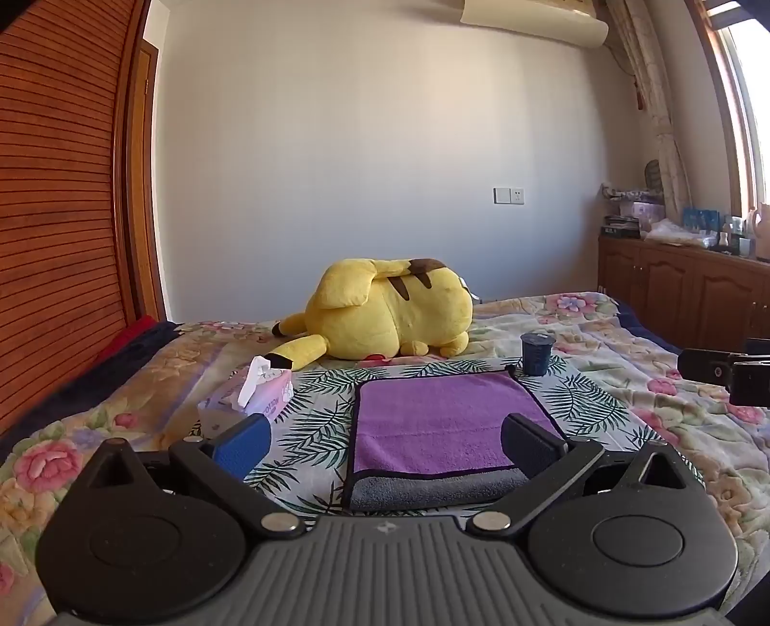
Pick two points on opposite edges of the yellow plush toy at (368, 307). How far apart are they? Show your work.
Physical size ≈ 21.1 cm
Edges: (364, 259), (373, 354)
Size in pixels = √((373 − 364)² + (354 − 259)²) = 95 px
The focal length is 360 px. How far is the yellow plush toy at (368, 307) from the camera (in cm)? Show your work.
Depth = focal length × physical size / size in pixels = 360 × 21.1 / 95 = 80.0 cm
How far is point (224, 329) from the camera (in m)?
0.96
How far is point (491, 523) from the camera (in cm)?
6.1
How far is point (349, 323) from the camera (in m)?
0.74
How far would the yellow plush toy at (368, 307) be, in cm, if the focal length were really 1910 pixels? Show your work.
Depth = focal length × physical size / size in pixels = 1910 × 21.1 / 95 = 424.2 cm
